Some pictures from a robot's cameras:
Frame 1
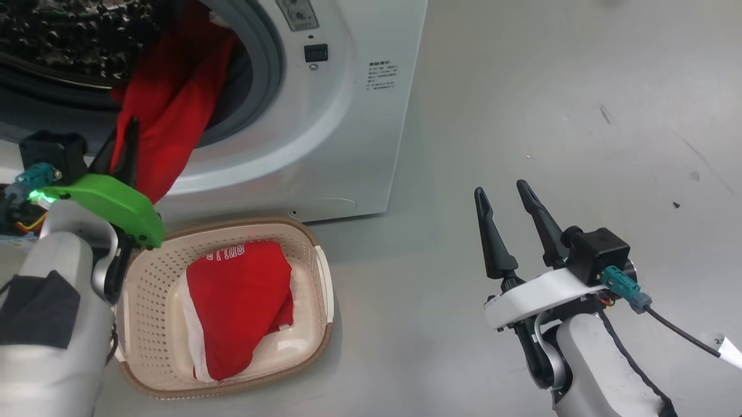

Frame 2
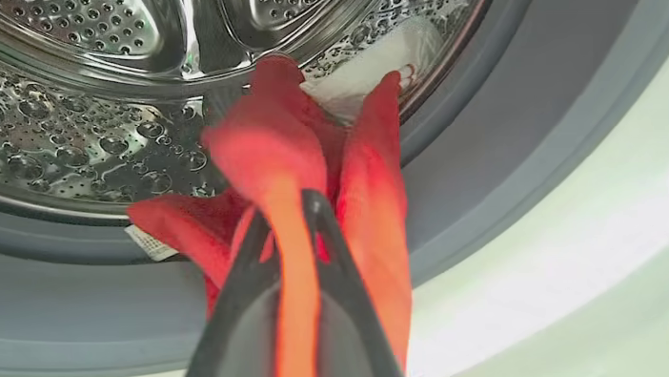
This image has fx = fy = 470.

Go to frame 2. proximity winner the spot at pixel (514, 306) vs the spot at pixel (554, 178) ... the spot at pixel (554, 178)
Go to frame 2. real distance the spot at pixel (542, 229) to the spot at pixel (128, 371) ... 18 centimeters
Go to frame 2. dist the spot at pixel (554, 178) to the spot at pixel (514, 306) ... 7 centimeters
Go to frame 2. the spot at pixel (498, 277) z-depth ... 21 centimeters
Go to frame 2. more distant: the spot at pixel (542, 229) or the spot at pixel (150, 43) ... the spot at pixel (150, 43)
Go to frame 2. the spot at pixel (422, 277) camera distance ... 21 centimeters
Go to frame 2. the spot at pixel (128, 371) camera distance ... 20 centimeters
